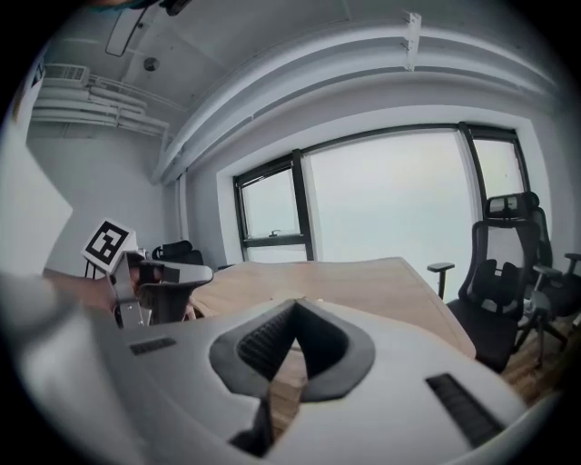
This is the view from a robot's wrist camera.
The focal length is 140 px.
How far is the surface at (239, 264) from me, looking through this camera?
4.1 feet
Is the surface at (402, 262) in front of the surface at (330, 235), as seen from the camera?
yes
Nearer to camera: the surface at (327, 162), or the surface at (301, 111)?
the surface at (301, 111)
How far away does the surface at (304, 158) sit from the point where this was shot?
4.3 feet
Estimate depth: the surface at (405, 224).
3.3 feet
need distance the surface at (405, 224) to the surface at (402, 262)
1.7 feet
Checking: how far is the surface at (330, 235) from the surface at (304, 158)?
2.7 feet
